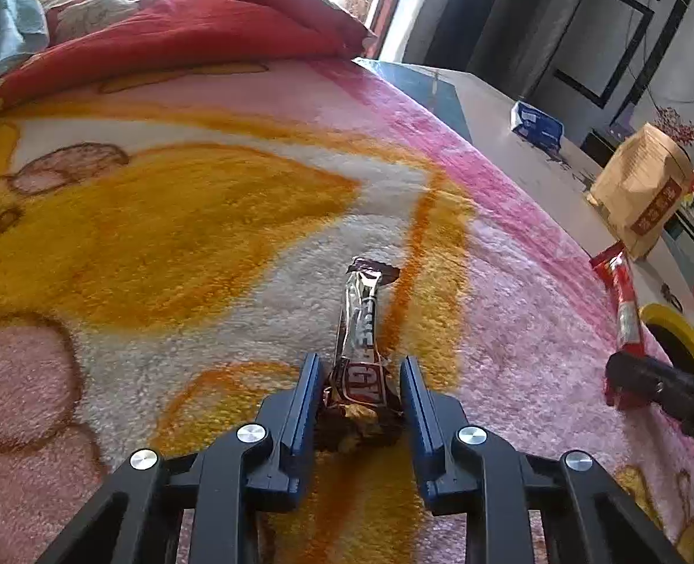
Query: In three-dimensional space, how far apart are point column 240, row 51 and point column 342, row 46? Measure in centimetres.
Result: 12 centimetres
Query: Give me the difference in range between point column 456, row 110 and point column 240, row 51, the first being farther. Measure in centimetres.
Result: 49 centimetres
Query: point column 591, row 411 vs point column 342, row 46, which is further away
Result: point column 342, row 46
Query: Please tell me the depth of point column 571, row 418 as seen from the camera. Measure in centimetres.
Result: 14 centimetres
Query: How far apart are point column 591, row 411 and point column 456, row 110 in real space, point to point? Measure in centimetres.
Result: 82 centimetres
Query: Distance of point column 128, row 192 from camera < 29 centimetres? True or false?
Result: true
